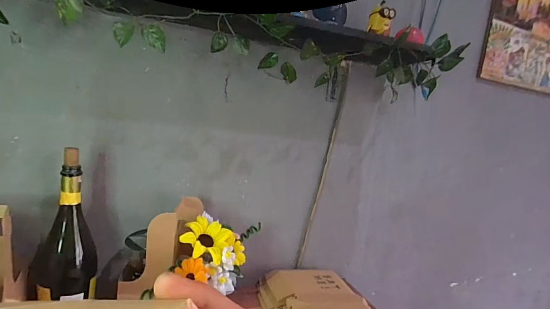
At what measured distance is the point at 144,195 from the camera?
24.39 inches

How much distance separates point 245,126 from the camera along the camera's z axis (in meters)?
0.674

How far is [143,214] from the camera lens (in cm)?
61.8

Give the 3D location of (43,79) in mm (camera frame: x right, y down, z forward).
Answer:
(-414, -133, 545)

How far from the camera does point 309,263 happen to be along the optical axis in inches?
30.75

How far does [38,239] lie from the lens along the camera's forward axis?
55.5 centimetres

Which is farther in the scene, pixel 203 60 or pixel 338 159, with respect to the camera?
pixel 338 159

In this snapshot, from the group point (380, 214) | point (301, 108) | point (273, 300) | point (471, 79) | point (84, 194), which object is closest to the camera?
point (84, 194)

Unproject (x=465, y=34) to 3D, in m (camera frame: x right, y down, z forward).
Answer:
(0.531, -0.334, 0.857)

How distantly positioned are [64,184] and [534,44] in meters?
1.313

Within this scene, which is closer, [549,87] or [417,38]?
[417,38]

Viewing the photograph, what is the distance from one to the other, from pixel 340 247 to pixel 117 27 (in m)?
0.703

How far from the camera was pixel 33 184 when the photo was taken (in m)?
0.556

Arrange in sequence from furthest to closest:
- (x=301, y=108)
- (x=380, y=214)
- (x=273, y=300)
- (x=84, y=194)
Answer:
(x=380, y=214) > (x=301, y=108) > (x=273, y=300) > (x=84, y=194)

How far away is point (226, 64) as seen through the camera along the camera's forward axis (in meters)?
0.642

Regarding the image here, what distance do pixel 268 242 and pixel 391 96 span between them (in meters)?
0.482

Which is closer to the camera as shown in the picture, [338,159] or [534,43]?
[338,159]

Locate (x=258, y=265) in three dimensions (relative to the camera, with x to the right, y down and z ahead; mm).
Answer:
(-41, 267, 719)

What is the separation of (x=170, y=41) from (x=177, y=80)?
0.073 metres

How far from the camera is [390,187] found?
84.3 centimetres

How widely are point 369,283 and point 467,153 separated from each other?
3.220 feet

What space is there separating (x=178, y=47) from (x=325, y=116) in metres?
0.362

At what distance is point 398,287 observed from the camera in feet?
4.817
